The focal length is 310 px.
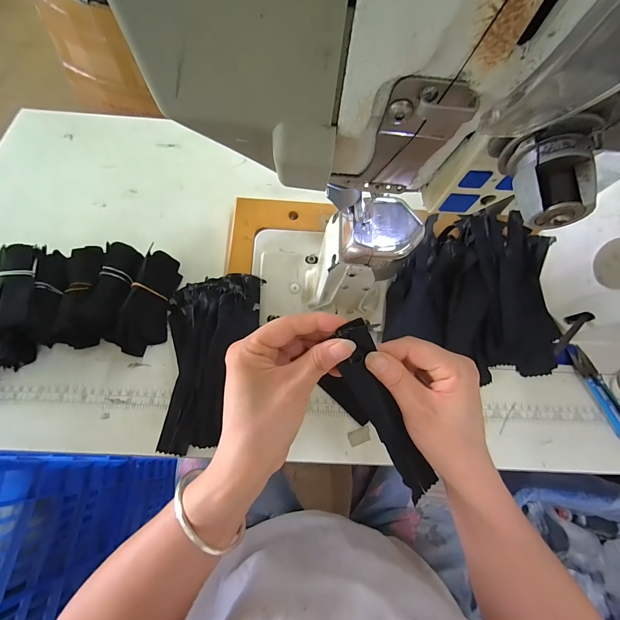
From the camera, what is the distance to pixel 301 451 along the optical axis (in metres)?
0.36

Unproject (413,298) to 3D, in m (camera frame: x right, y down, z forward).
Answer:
(0.128, -0.014, 0.389)

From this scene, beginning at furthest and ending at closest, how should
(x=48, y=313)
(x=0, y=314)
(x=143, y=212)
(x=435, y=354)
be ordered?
(x=143, y=212)
(x=48, y=313)
(x=0, y=314)
(x=435, y=354)

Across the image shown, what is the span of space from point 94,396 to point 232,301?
0.21 meters

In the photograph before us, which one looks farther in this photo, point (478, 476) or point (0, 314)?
point (0, 314)

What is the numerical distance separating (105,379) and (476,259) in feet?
1.57

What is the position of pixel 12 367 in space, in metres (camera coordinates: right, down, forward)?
(-0.363, 0.071, 0.382)

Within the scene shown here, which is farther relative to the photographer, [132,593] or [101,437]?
[101,437]

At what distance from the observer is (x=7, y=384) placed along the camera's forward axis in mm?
378

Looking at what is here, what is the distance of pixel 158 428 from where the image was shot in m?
0.36

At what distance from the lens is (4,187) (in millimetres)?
498

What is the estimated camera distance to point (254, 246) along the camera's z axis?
0.44 metres

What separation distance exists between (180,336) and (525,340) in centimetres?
43.6

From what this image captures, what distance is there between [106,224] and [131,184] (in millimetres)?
80

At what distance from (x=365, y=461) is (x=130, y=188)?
1.705ft

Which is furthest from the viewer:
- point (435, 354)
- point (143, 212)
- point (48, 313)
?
point (143, 212)

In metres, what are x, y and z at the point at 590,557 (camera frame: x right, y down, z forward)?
(0.597, 0.527, 0.667)

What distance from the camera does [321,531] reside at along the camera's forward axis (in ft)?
1.46

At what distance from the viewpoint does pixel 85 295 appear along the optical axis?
0.38 metres

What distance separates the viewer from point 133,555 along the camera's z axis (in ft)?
0.76

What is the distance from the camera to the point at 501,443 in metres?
0.37

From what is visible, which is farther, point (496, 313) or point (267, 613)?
point (496, 313)

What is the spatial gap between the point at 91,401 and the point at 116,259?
0.582ft
